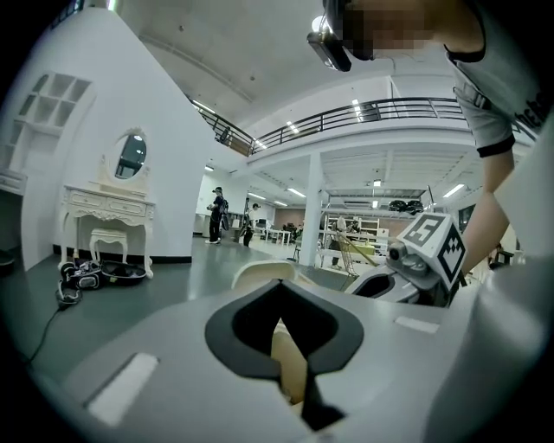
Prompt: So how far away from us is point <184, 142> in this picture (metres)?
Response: 1.4 metres

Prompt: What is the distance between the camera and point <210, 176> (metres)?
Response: 4.0 metres

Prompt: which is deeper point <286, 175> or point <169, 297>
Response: point <286, 175>

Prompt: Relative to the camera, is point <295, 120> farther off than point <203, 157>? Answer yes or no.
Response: yes

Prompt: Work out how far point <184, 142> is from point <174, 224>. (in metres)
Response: 1.1 metres

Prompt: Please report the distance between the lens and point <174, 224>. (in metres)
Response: 1.4 metres

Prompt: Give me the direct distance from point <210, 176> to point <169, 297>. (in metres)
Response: 4.1 metres

